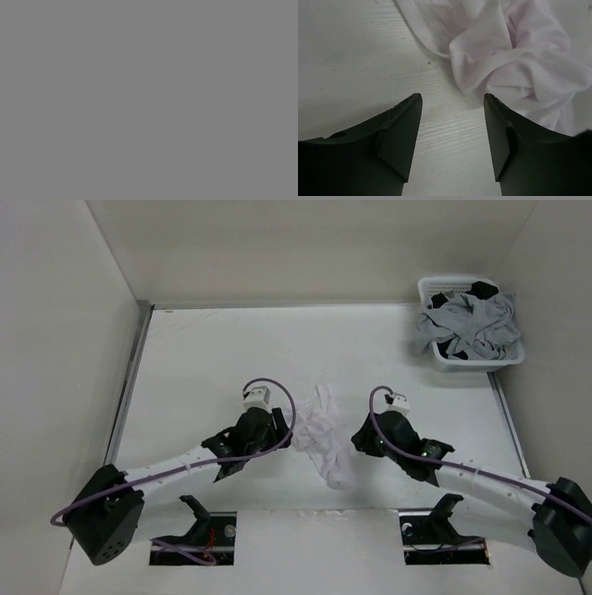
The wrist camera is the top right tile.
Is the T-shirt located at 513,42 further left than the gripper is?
No.
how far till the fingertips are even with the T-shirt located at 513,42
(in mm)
The T-shirt located at 513,42: 69mm.
